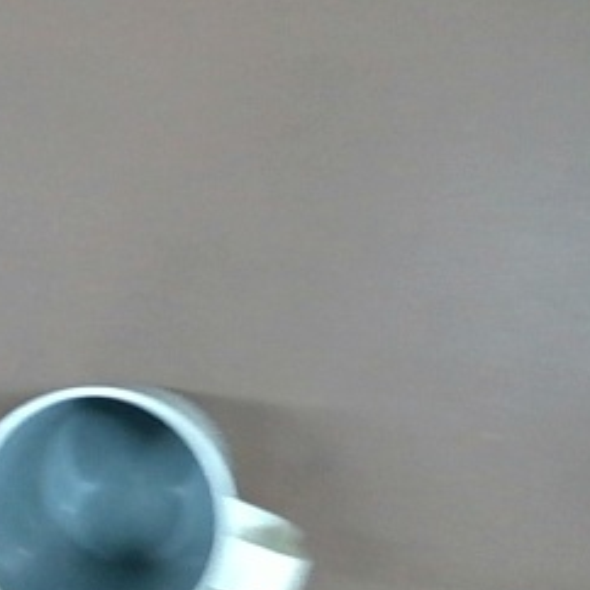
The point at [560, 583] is 0.0 centimeters above the table.
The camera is 38.3 centimeters above the table.
